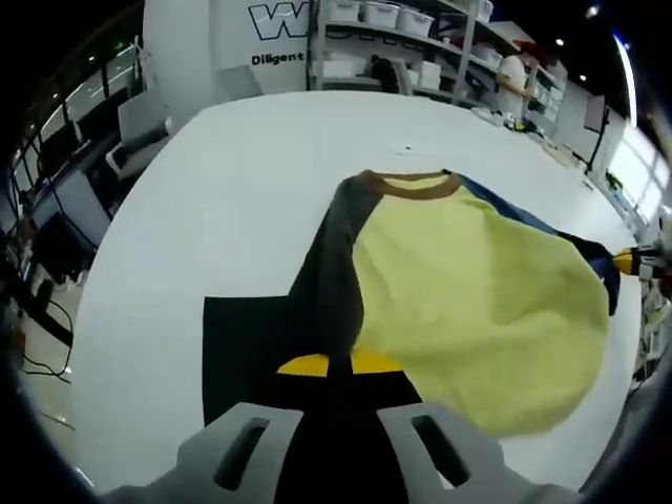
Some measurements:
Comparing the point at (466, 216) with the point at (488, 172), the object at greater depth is the point at (488, 172).
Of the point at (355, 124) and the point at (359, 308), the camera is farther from the point at (355, 124).
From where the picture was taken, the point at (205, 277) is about 16 centimeters away.
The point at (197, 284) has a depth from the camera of 15 centimeters.
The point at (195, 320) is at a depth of 13 centimeters.
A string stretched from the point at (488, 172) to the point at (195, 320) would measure 47 centimeters.
